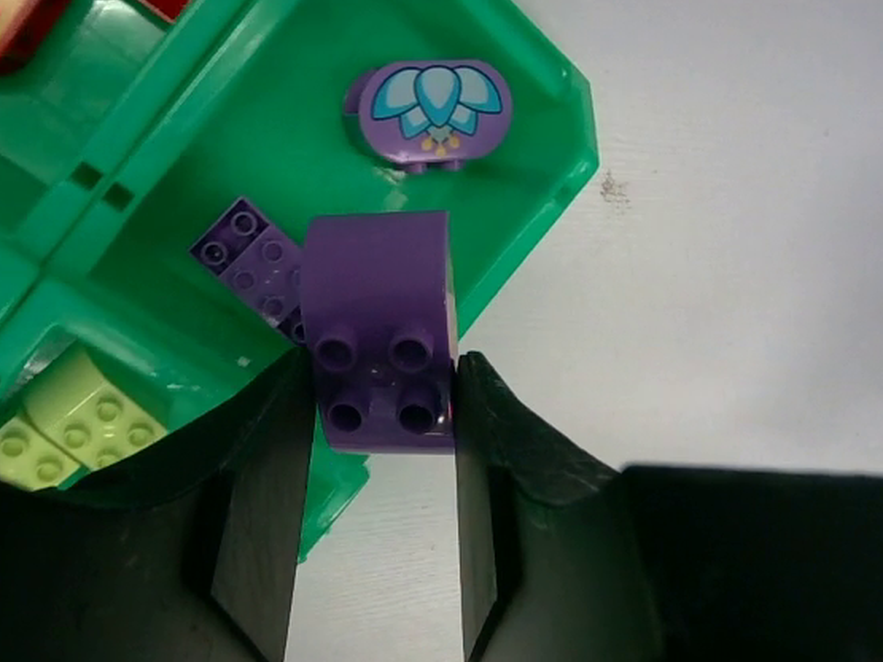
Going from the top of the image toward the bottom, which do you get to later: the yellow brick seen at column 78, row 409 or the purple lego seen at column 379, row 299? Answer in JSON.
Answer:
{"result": "the yellow brick"}
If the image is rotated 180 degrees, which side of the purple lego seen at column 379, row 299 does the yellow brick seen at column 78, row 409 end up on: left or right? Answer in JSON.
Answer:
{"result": "right"}
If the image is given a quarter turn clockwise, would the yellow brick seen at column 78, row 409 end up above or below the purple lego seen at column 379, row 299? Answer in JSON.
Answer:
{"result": "above"}
